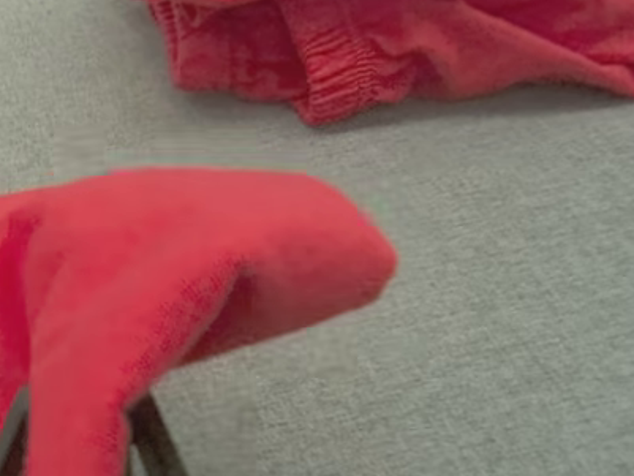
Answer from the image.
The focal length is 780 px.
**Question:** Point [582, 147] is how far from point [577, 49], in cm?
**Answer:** 3.2

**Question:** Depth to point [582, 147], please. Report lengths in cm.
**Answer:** 25.9

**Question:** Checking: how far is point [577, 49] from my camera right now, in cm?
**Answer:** 27.0

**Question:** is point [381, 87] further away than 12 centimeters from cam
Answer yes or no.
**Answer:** Yes

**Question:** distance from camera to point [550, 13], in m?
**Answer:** 0.261

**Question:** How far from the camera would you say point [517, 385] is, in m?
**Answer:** 0.188

